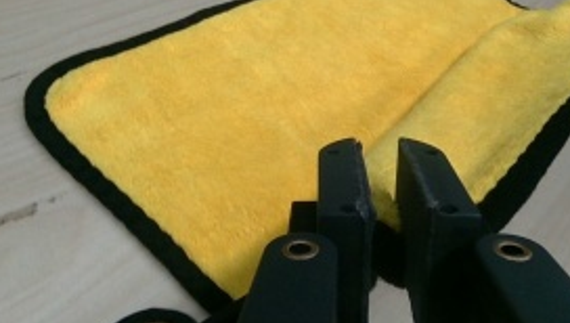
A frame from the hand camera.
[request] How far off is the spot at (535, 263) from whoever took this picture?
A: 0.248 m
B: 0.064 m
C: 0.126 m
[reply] B
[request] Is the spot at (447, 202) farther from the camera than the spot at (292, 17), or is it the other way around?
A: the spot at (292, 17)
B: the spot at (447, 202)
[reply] A
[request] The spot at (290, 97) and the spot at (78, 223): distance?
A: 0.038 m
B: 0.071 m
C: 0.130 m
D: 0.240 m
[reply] C
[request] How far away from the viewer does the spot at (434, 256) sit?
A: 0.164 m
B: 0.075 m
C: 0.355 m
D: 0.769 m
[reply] B
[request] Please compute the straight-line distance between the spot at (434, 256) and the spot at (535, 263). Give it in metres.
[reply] 0.016 m
